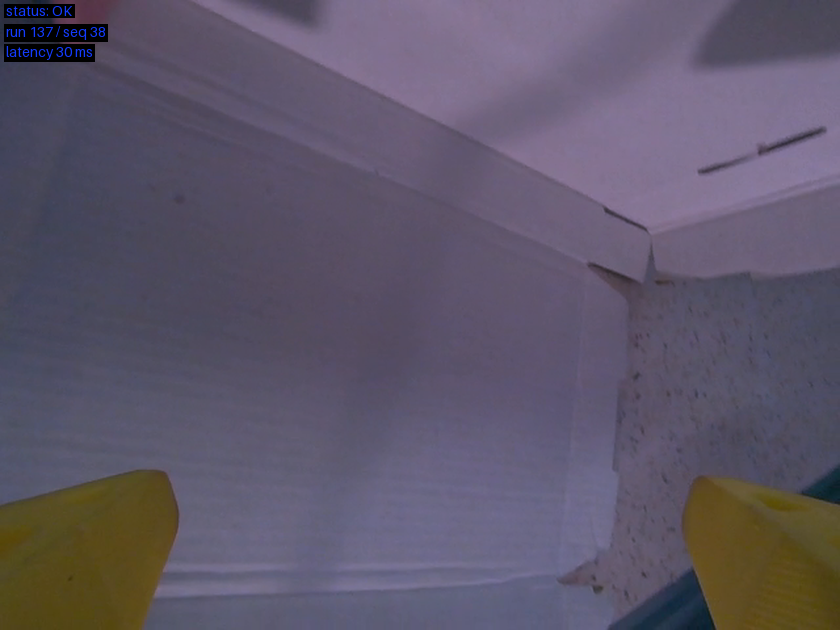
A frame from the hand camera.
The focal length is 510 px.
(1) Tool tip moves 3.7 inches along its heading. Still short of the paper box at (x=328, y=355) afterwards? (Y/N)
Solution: N.
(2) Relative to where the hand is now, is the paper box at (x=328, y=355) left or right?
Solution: left
